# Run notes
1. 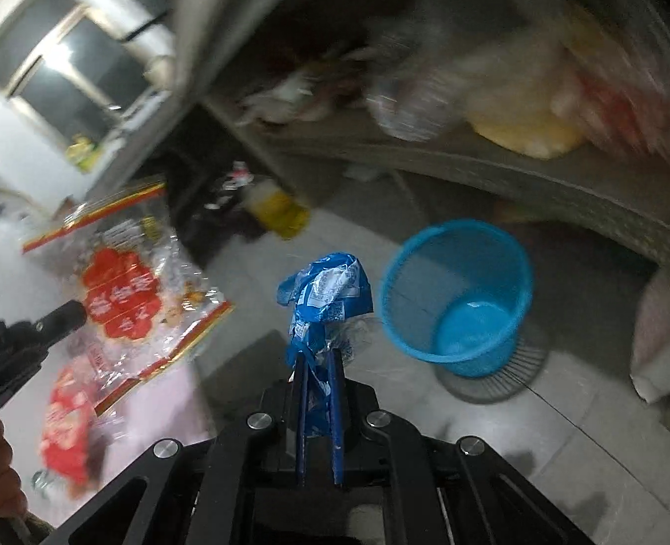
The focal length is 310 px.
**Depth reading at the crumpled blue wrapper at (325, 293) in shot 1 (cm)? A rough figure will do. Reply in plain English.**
Close to 12 centimetres.

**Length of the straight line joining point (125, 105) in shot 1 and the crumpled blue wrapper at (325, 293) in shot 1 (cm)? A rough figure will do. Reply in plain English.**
Close to 202 centimetres.

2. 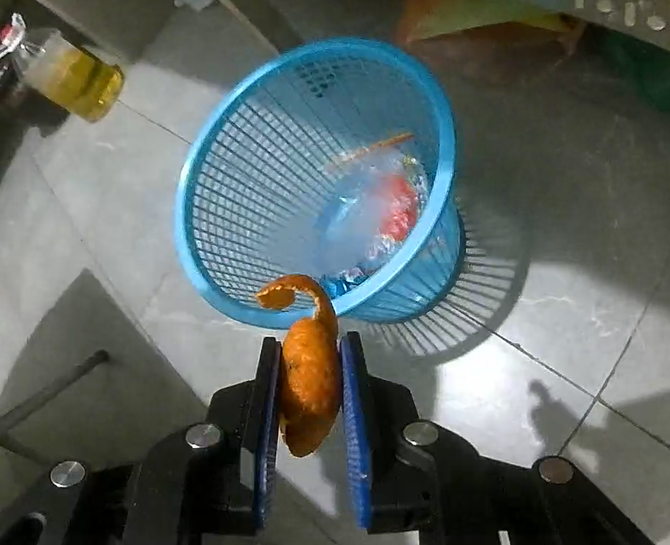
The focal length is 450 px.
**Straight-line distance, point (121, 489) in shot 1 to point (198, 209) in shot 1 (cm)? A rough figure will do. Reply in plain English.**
Estimated: 166 centimetres.

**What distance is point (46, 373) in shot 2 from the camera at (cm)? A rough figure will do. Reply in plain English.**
81 centimetres, roughly.

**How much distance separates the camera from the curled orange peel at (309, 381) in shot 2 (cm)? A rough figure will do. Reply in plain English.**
Approximately 11 centimetres.

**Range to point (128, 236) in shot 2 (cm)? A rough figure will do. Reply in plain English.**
Point (128, 236) in shot 2 sits about 77 centimetres away.

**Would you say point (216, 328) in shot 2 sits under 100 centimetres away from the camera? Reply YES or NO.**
YES.

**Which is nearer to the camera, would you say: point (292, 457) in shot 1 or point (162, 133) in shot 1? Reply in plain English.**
I'd say point (292, 457) in shot 1.

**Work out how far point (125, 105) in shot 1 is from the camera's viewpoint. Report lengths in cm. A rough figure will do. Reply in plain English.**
The camera is 131 centimetres from point (125, 105) in shot 1.

